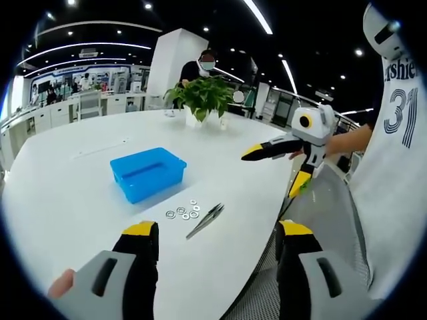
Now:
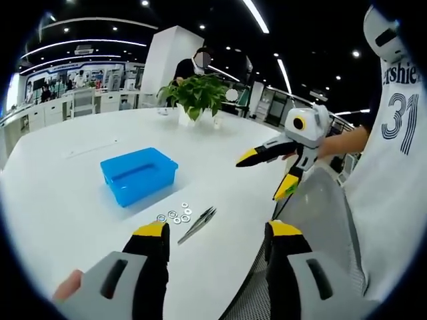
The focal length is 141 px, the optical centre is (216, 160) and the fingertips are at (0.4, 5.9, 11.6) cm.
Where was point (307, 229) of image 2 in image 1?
[314, 227]
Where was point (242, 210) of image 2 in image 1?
[249, 207]
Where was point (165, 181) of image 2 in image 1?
[173, 179]
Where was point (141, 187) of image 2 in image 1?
[150, 185]
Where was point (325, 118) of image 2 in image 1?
[331, 117]
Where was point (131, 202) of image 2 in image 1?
[140, 199]
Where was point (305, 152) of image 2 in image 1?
[313, 150]
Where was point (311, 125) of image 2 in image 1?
[318, 123]
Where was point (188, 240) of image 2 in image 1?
[196, 235]
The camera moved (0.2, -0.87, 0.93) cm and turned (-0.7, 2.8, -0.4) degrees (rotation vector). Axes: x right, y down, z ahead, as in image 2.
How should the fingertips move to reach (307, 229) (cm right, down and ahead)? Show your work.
Same point in image 1: (314, 227)
Lens distortion: too large to triangulate
Depth by eye ≈ 22.8 cm
Right of the camera ≈ 19.6 cm
Down from the camera ≈ 14.8 cm
Offset = (right, down, depth) - fingertips = (19.6, 14.8, 22.8) - (0.4, 5.9, 11.6) = (19.2, 8.9, 11.2) cm
If I closed now, would that point be between the fingertips? no
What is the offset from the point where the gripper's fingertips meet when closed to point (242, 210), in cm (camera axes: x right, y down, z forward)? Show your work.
Same point in image 1: (249, 207)
Lens distortion: small
Corrected for the turn = (249, 207) rotated by (0.7, -2.8, 0.4) degrees = (241, 205)
Disparity in y = 205 - 210 = -5 px, too small to triangulate
Depth by eye ≈ 32.4 cm
Right of the camera ≈ 6.4 cm
Down from the camera ≈ 12.1 cm
Offset = (right, down, depth) - fingertips = (6.4, 12.1, 32.4) - (0.4, 5.9, 11.6) = (6.0, 6.2, 20.8) cm
If I closed now, would that point be between the fingertips? no
